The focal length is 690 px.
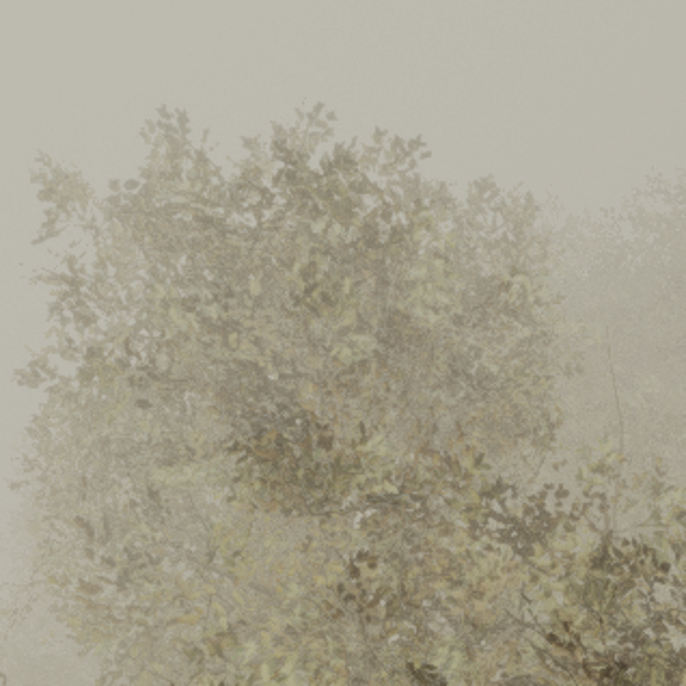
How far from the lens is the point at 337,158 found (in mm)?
6008

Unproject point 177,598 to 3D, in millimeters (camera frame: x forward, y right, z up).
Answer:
(6899, -1640, -2566)

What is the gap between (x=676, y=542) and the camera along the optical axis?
266 inches

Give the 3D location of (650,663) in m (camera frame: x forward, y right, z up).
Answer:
(6.52, 3.01, -3.13)

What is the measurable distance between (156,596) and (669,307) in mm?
15574

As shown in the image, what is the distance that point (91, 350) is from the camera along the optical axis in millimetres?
6666

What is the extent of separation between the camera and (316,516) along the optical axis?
5.69 metres

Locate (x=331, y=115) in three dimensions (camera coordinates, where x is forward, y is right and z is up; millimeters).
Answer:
(8887, -133, 2879)

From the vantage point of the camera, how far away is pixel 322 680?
17.7 ft

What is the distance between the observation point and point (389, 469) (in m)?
5.74

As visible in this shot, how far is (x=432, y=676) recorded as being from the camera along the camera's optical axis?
4.98m

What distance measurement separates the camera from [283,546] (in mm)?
7572

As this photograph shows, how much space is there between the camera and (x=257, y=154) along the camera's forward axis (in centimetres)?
872
